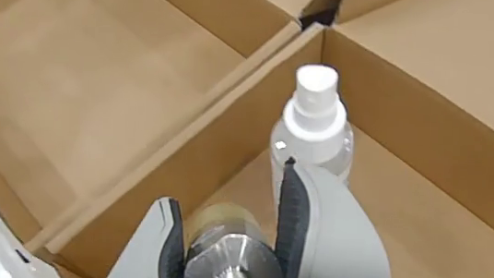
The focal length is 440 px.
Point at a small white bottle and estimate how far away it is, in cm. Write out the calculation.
Location: (311, 132)
Edge pixels: (271, 136), (352, 131)
Span in pixels = √((352 - 271)² + (136 - 131)²) = 81 px
Real span ≈ 3.5 cm
Distance from the camera = focal length · real span / span in pixels = 440 · 3.5 / 81 = 19.0 cm
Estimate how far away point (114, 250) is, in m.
0.267
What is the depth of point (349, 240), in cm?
10.1
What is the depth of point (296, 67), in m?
0.275
